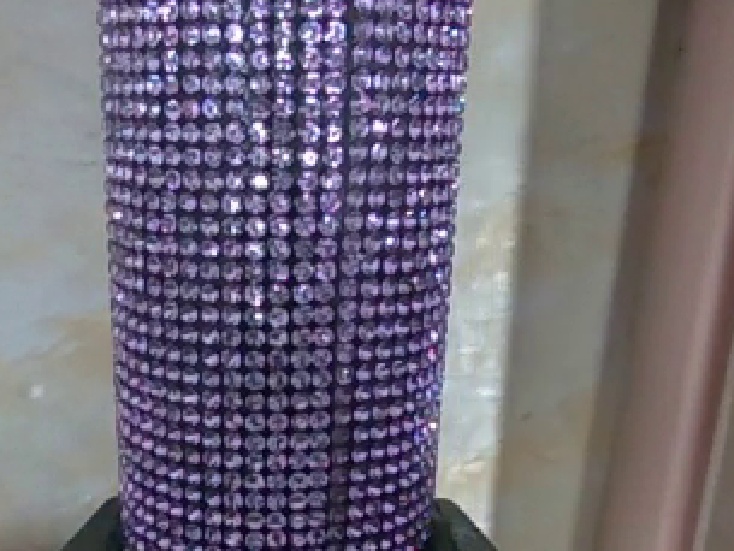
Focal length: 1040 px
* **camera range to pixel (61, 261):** 14 centimetres
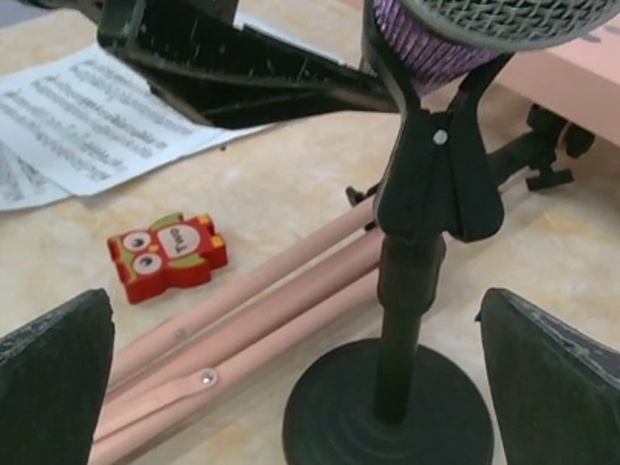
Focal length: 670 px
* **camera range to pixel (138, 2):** 17 centimetres
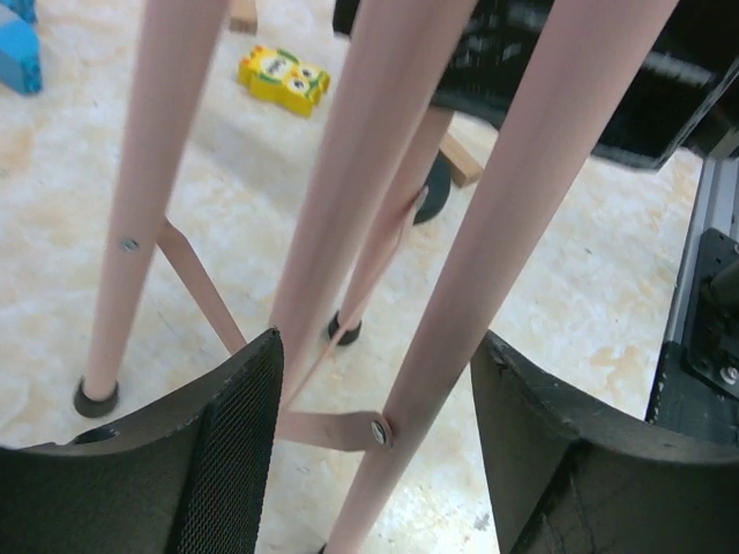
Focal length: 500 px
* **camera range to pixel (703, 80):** 11 centimetres
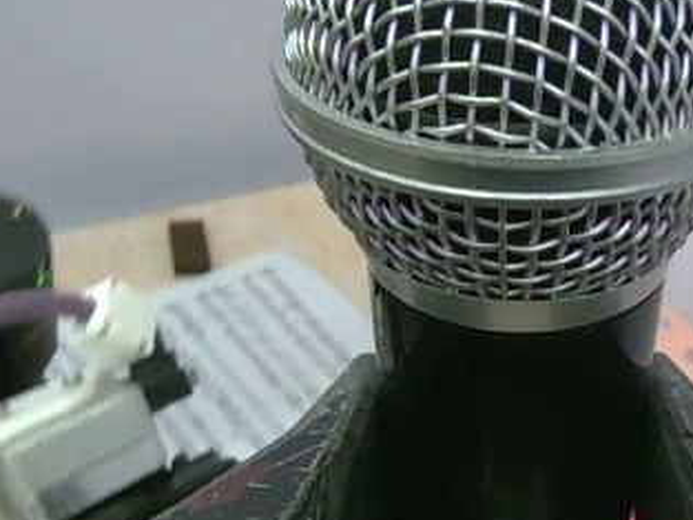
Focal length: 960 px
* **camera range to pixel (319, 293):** 85 centimetres
